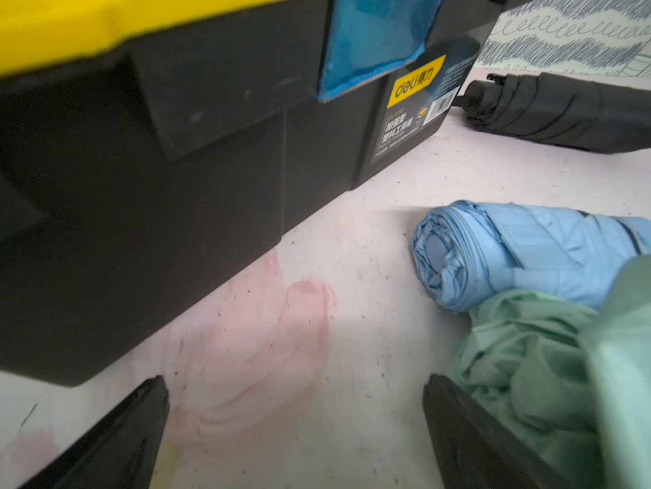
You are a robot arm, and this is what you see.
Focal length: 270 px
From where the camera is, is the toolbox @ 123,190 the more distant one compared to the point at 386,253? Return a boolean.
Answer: False
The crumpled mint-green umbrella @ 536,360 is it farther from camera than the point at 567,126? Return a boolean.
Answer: False
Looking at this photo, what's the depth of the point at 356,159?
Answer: Around 18.2 cm.
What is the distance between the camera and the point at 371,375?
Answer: Around 14.7 cm.
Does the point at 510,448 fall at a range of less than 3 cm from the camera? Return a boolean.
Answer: False
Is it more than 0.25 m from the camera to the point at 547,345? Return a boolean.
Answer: False
